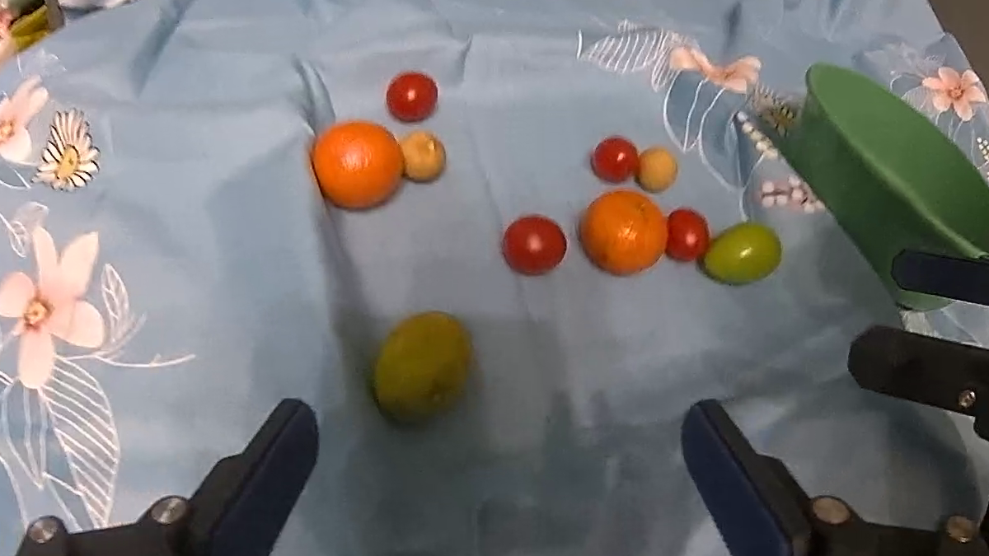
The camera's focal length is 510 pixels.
If a vertical crop line were drawn between the green-yellow fruit seen at column 420, row 371 and the large orange seen at column 621, row 231, which side, right or left, should you keep to retain the green-yellow fruit seen at column 420, row 371?
a: left
b: right
Answer: a
Suppose the large orange seen at column 621, row 231 is to be moved into the small yellow fruit seen at column 424, row 156's column of the photo. Is the needed shift toward the left?
a: no
b: yes
Answer: b
